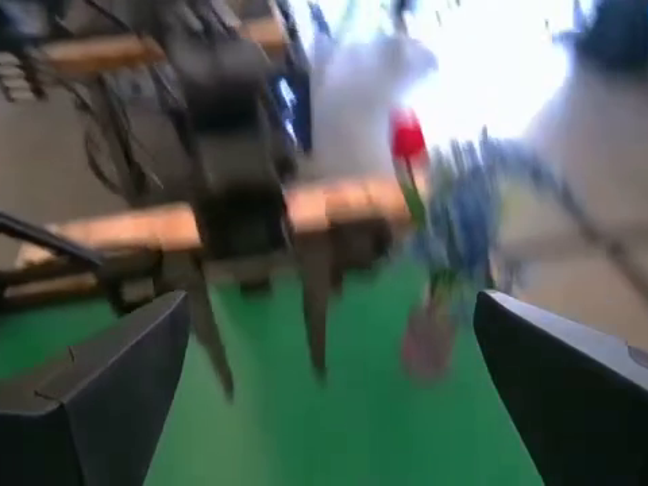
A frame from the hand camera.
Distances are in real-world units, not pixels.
Q1. how far between the point at (578, 452) and the point at (246, 357)
A1. 21.4 in

Q2. how far between the point at (12, 350) and the point at (597, 172)
A2. 101.9 in

Q3. how far between the point at (99, 23) and the point at (632, 334)
A3. 87.6 in

Q4. please estimate depth for the point at (246, 357)
A4. It's about 23.1 in away.

Q5. The point at (605, 348) is how far from the camera?
A5. 3.1 in from the camera.

Q6. Which one is closer to the lens, the point at (99, 23) or the point at (12, 350), in this image?
A6. Should be the point at (12, 350).

